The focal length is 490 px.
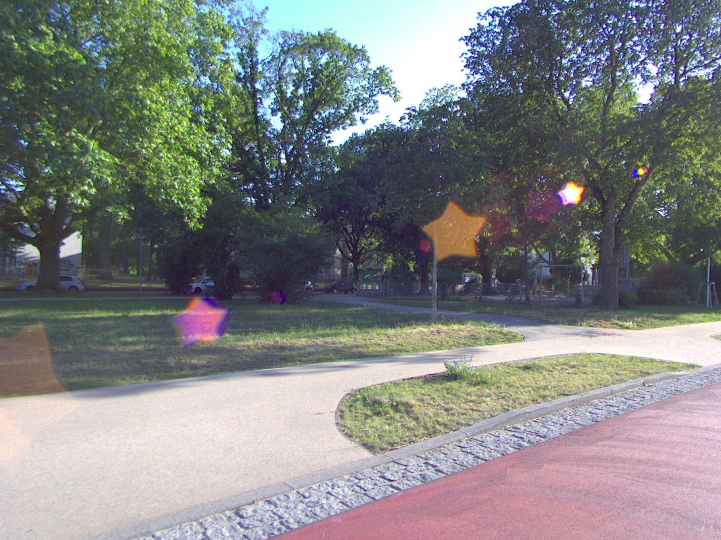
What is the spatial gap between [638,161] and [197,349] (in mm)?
13870

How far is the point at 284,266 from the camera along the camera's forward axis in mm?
20836

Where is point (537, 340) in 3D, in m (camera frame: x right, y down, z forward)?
(4.25, 1.64, 11.76)

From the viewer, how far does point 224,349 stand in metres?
8.81

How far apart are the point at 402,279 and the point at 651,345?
27.1 m

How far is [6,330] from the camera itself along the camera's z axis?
36.7ft

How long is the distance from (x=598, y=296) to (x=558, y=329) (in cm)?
646

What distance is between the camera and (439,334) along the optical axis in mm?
11626

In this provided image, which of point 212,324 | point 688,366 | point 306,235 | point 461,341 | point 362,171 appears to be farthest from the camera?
point 362,171

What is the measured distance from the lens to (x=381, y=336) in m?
11.0

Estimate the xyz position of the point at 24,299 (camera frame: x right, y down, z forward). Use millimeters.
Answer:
(-15863, 1323, 22667)

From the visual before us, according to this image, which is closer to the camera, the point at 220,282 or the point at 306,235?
the point at 306,235

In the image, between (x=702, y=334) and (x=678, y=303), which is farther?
(x=678, y=303)

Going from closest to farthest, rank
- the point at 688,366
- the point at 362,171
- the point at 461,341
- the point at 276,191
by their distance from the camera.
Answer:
1. the point at 688,366
2. the point at 461,341
3. the point at 276,191
4. the point at 362,171

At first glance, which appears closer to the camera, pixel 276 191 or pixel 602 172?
pixel 602 172

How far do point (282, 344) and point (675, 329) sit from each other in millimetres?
12507

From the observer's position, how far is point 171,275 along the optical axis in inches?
1178

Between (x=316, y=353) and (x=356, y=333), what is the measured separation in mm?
2385

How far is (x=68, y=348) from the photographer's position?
8423mm

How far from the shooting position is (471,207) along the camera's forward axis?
1393 centimetres

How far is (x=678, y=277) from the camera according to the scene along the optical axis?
26.7 metres

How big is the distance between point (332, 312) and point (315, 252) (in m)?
4.01

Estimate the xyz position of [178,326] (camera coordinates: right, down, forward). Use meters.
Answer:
(-4.84, 1.42, 12.83)
